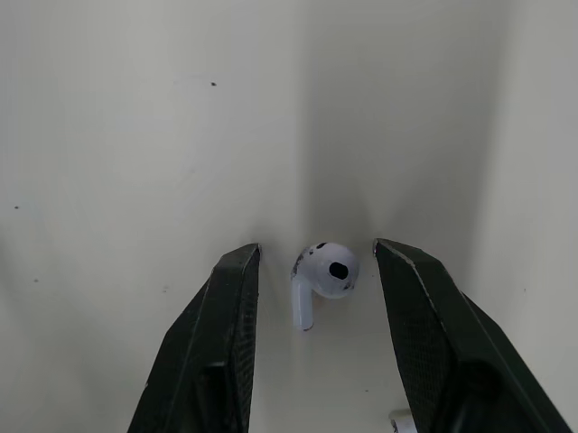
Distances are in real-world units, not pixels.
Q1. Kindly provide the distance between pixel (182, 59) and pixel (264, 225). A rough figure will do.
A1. ~2 inches

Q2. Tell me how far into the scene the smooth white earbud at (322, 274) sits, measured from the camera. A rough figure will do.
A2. ~4 inches

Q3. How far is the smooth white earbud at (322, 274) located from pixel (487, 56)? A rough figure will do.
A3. ~3 inches

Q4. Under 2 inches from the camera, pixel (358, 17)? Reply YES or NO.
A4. NO

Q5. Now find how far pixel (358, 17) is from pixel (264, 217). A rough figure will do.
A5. ~2 inches

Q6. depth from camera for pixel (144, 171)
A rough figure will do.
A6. ~4 inches

